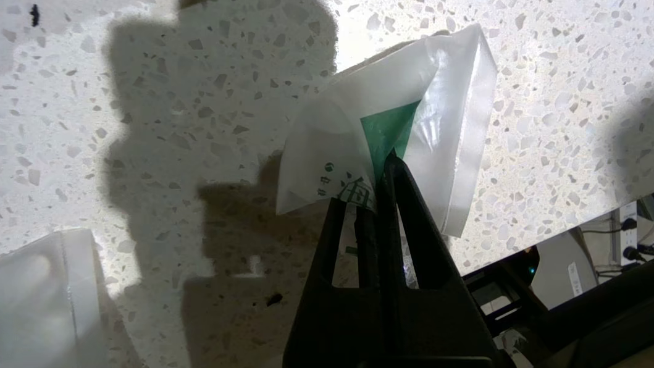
Next: depth of the spot at pixel (635, 349) minus depth of the pouch at pixel (400, 112). Give it in inches.
Answer:
Approx. 4.6 inches.
Would you say the spot at pixel (499, 152) is behind the spot at pixel (99, 78), depth-wise, from the camera's view? Write 1 for yes and 0 for no.
Answer:
1
Along the viewing direction, how far away is the spot at pixel (4, 257) in inches?
Answer:
Approx. 5.3 inches.
